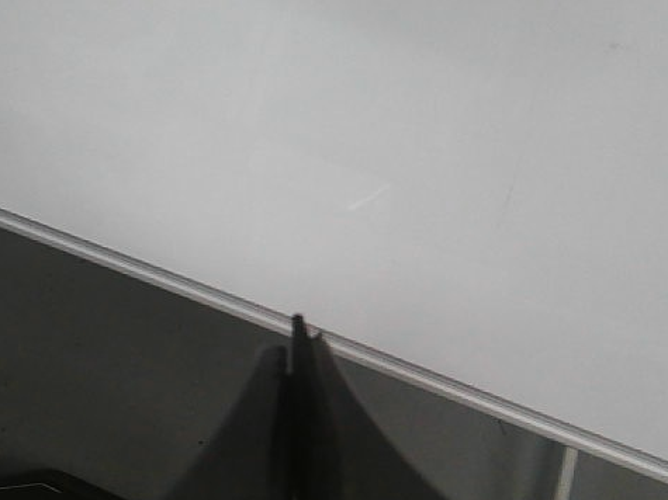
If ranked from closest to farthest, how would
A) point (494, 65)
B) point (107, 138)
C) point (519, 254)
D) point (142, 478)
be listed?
point (494, 65) < point (519, 254) < point (107, 138) < point (142, 478)

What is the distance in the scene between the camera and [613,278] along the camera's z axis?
40.7 cm

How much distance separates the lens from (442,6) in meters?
0.346

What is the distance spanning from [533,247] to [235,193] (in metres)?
0.184

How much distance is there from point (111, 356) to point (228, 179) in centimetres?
82.1

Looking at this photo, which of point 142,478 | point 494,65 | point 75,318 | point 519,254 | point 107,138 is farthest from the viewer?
point 75,318

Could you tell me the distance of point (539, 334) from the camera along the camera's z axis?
44.1cm

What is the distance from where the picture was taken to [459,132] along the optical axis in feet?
1.250

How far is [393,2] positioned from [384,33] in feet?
0.054

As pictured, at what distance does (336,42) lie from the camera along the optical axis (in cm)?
36.9

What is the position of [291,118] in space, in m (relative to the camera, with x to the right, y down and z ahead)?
(-0.025, -0.077, 0.402)

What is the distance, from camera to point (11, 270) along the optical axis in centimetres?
120.8

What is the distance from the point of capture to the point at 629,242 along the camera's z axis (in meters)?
0.392

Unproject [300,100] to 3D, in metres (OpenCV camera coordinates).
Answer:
(-0.019, -0.086, 0.394)

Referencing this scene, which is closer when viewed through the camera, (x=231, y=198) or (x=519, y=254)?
(x=519, y=254)

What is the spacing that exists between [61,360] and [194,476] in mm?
1183

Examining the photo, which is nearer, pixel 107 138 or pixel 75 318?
pixel 107 138

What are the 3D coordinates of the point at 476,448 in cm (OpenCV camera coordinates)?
(22.2, 31.2, 114.1)

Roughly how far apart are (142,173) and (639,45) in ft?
0.983

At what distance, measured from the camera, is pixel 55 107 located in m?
0.442

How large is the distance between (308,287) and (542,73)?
0.204m

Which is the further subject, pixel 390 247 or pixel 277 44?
pixel 390 247

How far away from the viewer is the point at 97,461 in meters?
1.105
